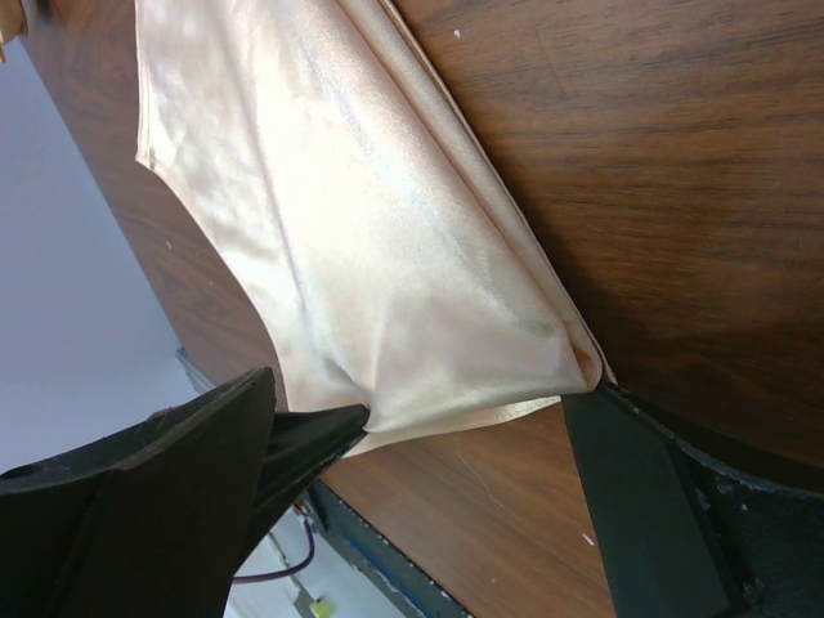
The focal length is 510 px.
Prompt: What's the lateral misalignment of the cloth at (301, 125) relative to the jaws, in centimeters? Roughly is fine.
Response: Roughly 4 centimeters left for the cloth at (301, 125).

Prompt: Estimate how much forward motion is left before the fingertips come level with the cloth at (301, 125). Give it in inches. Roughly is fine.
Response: 4 inches in the pointing direction.

